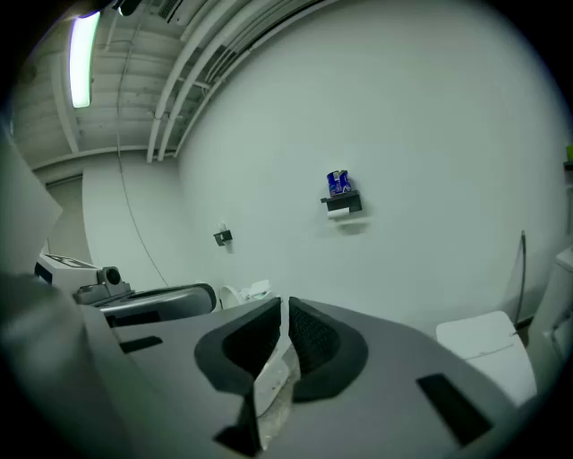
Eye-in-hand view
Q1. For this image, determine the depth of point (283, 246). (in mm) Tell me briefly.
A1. Close to 935 millimetres.

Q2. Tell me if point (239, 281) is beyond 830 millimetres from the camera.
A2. Yes.

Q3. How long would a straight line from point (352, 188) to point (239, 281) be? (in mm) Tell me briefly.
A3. Around 1391 millimetres.

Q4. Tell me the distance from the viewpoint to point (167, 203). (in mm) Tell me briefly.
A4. Estimated at 1677 millimetres.

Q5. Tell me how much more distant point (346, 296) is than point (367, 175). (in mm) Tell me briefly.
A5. Something like 196 millimetres.

